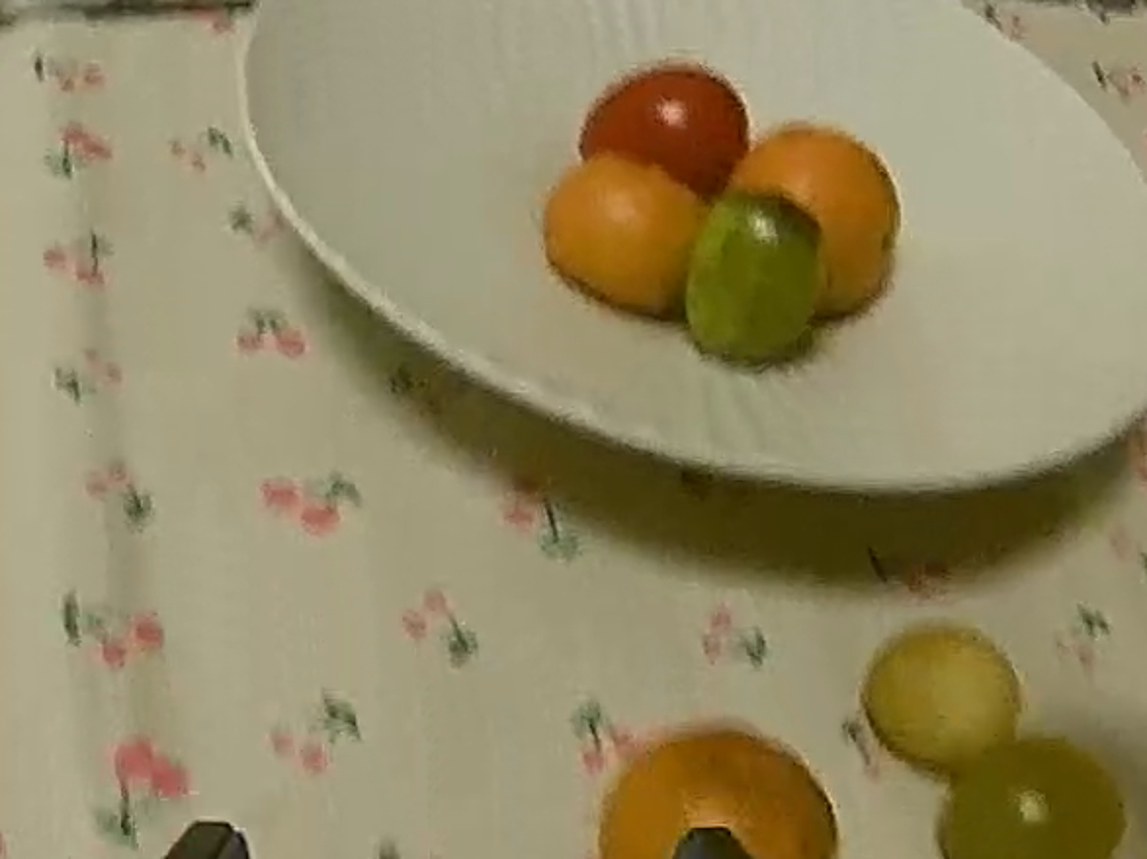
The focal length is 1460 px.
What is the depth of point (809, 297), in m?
0.281
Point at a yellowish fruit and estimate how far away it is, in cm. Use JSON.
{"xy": [942, 697], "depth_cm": 24.1}
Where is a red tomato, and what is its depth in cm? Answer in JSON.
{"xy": [680, 123], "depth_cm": 30.9}
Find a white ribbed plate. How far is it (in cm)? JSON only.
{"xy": [432, 53], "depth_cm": 33.0}
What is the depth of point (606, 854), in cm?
21.9
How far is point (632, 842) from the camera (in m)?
0.212
